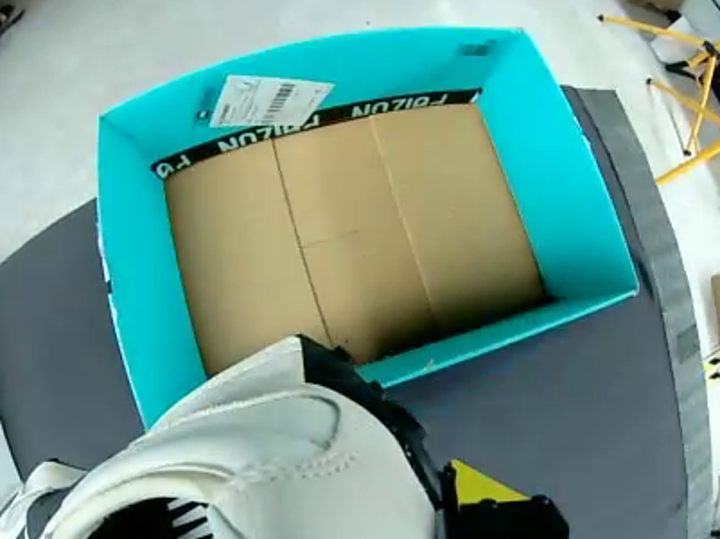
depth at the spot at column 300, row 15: 137 cm
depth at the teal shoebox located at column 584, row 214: 30 cm
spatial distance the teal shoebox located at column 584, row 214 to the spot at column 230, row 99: 35 cm
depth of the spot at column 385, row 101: 40 cm
